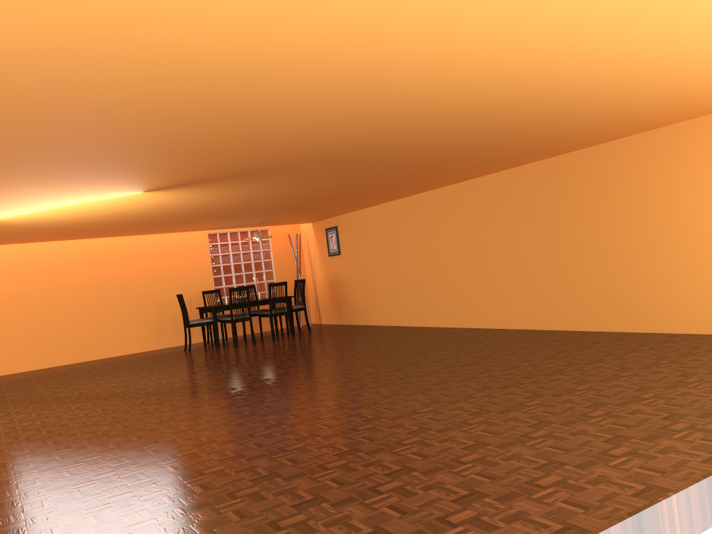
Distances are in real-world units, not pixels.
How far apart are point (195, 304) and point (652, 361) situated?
718cm

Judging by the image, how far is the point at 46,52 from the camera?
2.11 meters

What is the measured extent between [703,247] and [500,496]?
3670 mm

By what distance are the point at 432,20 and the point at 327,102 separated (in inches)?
39.6

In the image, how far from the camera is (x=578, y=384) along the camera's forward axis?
374 cm

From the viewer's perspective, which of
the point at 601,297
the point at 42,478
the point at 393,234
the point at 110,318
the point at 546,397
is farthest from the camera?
the point at 110,318

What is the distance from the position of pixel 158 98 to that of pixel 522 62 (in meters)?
1.67

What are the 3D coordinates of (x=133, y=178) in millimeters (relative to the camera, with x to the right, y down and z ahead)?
(-1645, -654, 4551)

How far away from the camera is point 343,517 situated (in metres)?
2.14

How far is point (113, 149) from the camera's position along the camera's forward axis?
3.61 m

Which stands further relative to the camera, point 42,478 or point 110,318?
point 110,318

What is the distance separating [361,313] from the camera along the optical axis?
9.35m

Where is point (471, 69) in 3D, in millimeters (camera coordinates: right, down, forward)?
(536, -922, 2873)

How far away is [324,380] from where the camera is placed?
4919mm

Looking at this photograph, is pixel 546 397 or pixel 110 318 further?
pixel 110 318

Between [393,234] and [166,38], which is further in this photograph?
[393,234]

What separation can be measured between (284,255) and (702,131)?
7.03m

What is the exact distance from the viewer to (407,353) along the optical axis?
230 inches

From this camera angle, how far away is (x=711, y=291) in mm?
4873

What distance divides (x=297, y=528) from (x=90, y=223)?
571cm

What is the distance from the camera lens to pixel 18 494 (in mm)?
2859

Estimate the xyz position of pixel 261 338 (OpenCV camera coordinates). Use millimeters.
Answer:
(-1362, 1031, 8916)

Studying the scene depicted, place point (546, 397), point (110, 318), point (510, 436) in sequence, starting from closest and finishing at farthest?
point (510, 436) < point (546, 397) < point (110, 318)
